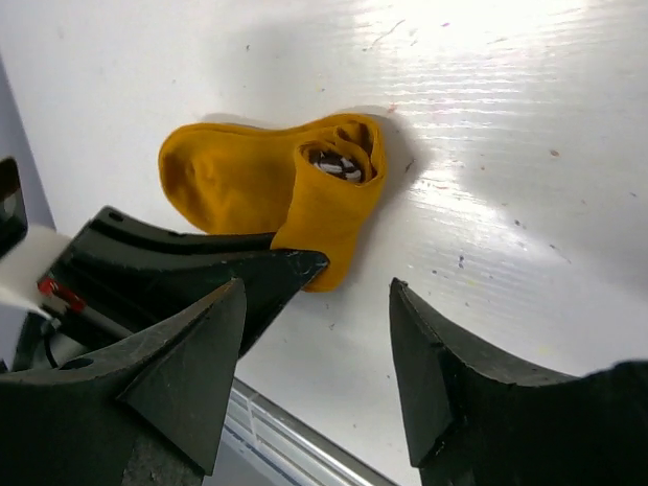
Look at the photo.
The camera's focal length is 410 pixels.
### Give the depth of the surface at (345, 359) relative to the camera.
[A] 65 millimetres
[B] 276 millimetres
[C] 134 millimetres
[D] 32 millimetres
B

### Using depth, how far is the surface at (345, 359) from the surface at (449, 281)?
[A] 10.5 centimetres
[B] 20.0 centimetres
A

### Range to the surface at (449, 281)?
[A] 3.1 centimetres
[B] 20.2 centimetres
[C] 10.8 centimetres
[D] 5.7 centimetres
B

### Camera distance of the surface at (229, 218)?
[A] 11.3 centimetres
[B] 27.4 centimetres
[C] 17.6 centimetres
B

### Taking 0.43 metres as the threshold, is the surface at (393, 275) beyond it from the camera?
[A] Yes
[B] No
B

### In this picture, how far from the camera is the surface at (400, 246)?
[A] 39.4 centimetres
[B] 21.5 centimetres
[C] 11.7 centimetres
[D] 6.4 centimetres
B

